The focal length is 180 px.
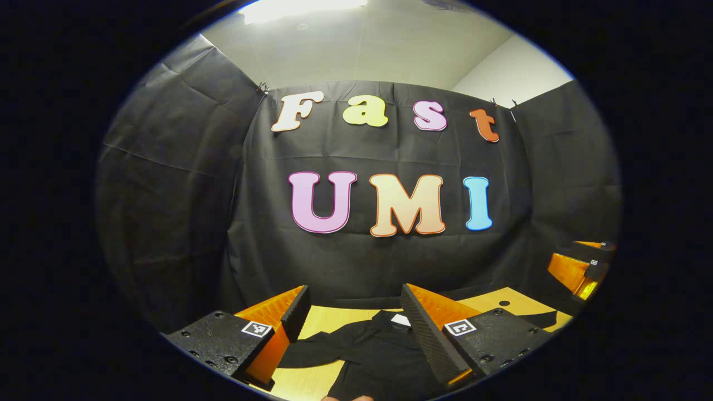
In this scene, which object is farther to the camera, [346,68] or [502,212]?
[346,68]

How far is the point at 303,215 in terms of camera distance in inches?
29.14

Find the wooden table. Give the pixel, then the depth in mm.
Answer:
[321,319], 477 mm

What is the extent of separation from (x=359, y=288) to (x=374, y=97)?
112.4cm

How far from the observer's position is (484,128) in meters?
0.765

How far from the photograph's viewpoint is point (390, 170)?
76.0cm

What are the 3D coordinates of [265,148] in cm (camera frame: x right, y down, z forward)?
(-48.5, -32.7, 81.1)

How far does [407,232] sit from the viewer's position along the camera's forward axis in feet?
2.333

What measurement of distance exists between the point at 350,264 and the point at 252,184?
25.41 inches

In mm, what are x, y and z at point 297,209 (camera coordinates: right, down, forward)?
(-262, 33, 746)

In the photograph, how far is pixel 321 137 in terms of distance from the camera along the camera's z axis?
80.6cm

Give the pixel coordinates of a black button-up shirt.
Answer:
[373, 351]

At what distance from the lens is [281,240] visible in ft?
2.403

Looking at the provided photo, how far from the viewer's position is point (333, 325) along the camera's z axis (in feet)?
1.470

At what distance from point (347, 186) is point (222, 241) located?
69.5 centimetres

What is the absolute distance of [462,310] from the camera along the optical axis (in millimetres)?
78

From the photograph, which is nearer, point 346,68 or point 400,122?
point 400,122

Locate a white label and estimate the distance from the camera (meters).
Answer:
(400, 319), 0.455 meters

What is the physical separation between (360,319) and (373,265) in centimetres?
27.0

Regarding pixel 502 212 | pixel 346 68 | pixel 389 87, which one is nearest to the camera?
pixel 502 212
